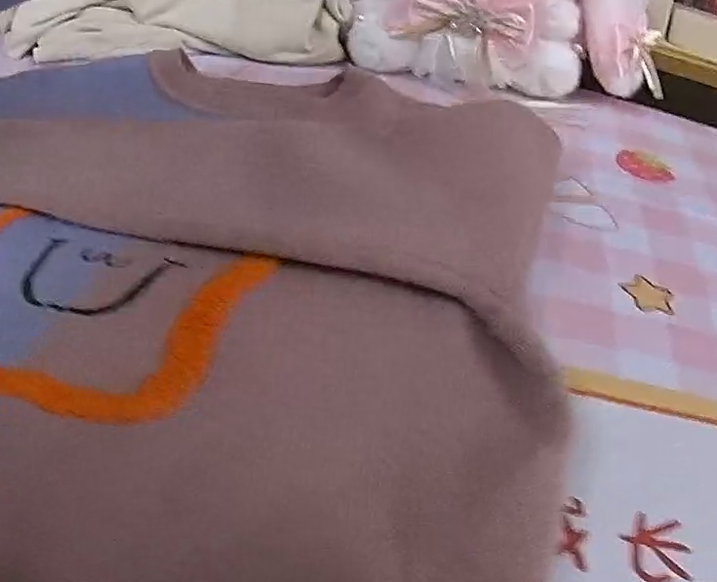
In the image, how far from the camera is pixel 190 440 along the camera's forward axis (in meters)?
0.218

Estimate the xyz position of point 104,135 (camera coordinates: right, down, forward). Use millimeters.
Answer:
(-133, -87, 369)

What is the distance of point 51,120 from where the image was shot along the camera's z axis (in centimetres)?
37.5

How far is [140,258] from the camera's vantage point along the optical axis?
0.958ft

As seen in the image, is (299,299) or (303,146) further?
(303,146)

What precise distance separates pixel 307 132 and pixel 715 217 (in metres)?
0.234

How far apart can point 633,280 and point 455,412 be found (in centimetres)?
14.0

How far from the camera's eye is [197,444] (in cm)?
21.8

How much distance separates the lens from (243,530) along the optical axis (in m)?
0.195

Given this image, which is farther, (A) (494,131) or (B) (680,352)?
(A) (494,131)

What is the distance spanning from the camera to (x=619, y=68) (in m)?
0.454

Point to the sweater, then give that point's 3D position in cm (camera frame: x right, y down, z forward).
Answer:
[221, 407], at (-4.4, 3.7, 23.0)

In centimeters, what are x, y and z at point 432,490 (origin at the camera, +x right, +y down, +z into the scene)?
(2.3, 5.9, 21.0)

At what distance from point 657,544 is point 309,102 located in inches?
12.05

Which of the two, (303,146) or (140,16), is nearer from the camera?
(303,146)

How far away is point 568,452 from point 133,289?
171 mm

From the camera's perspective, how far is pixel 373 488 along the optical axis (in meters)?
0.210

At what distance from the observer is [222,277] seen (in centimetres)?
28.3
